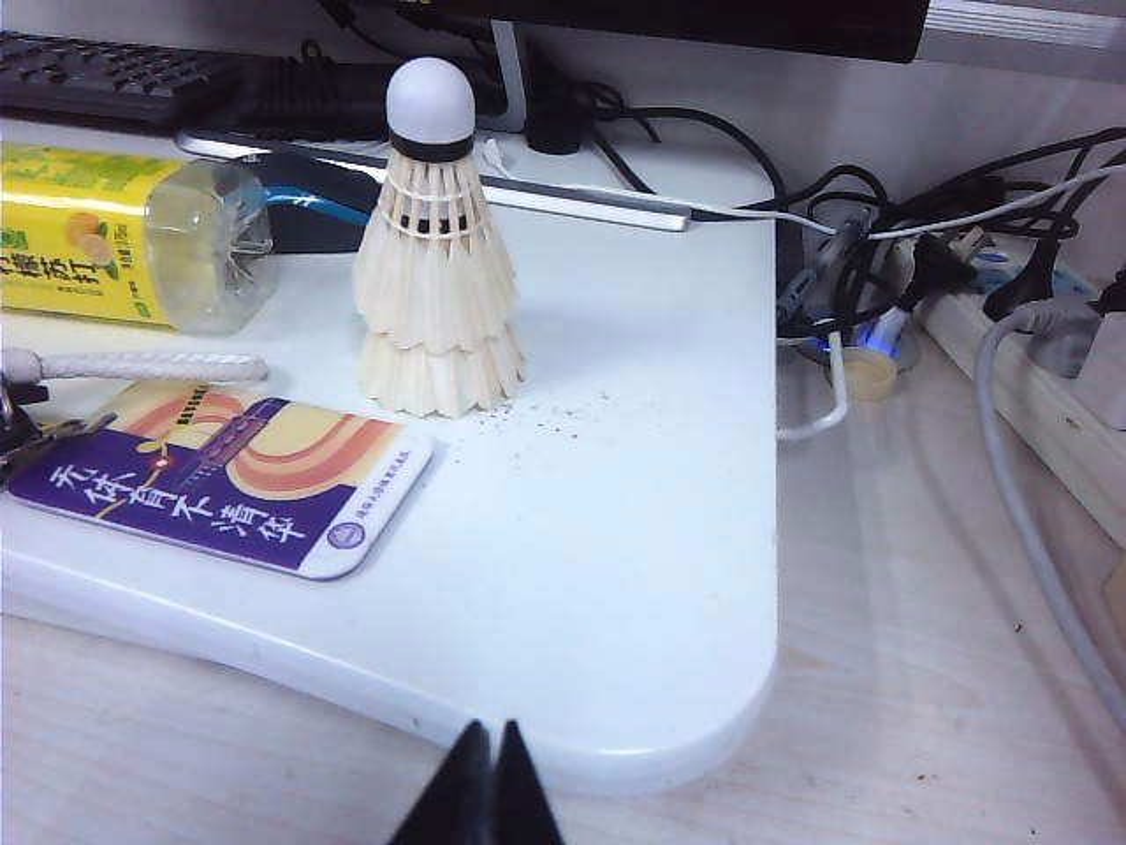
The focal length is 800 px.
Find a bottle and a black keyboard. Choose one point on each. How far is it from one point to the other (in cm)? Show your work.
Bottle: pixel (138, 238), depth ~ 28.6 cm
Black keyboard: pixel (143, 83), depth ~ 49.2 cm
Offset across the image ~ 17.8 cm
Depth offset = 49.2 - 28.6 = 20.6 cm
Total distance = sqrt(offset across the image**2 + depth offset**2) = sqrt(17.8**2 + 20.6**2) = 27.2 cm
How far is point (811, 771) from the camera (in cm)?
24.5
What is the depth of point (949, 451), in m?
0.383
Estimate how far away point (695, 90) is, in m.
0.542
